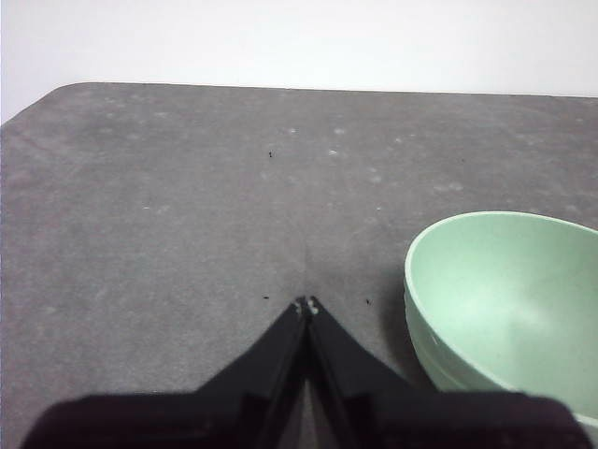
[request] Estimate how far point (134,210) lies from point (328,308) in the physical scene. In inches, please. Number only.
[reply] 8.4
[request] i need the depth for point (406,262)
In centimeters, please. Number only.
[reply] 22.9
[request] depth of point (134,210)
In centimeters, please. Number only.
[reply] 39.6
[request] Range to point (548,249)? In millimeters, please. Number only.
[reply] 274
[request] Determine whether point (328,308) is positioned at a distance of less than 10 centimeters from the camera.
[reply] nope
